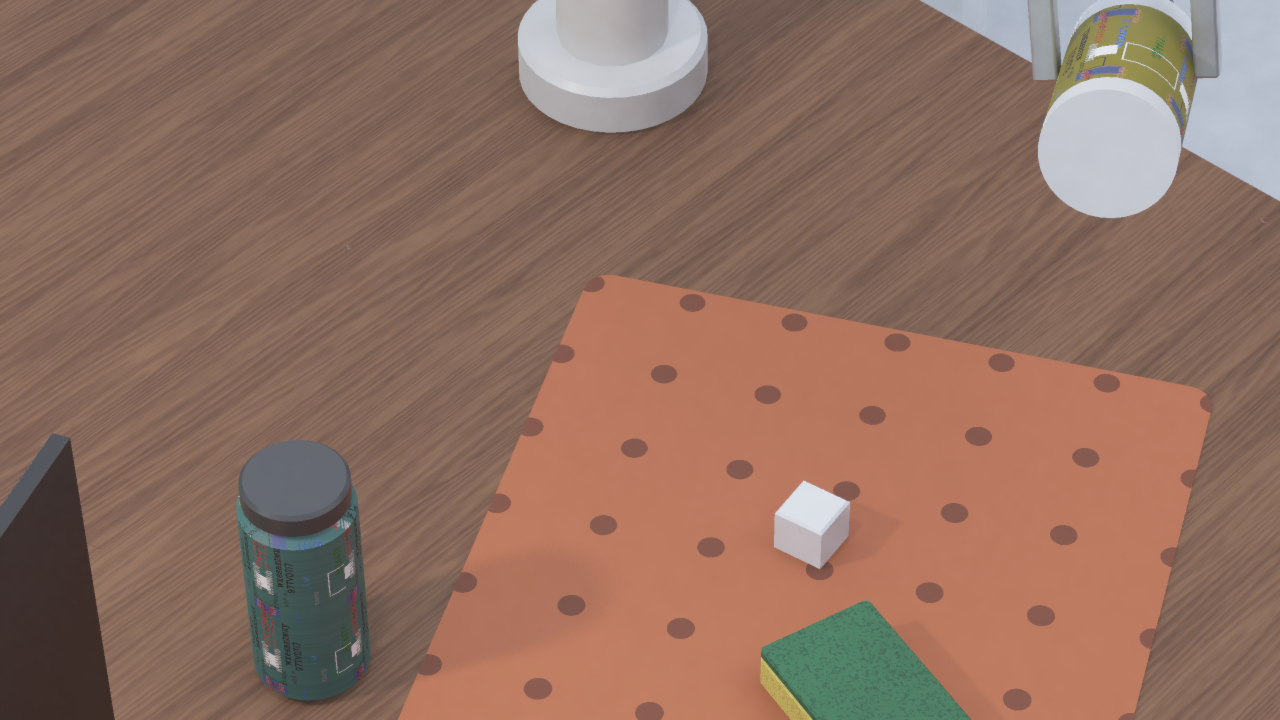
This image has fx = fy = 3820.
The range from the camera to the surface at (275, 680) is 1.95 meters.
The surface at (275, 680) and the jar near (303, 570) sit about 0.09 meters from each other.
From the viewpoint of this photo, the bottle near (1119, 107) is 1.79 meters away.
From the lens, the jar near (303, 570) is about 1.88 meters away.
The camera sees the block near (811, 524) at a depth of 2.00 meters.
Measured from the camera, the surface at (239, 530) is 1.89 meters away.
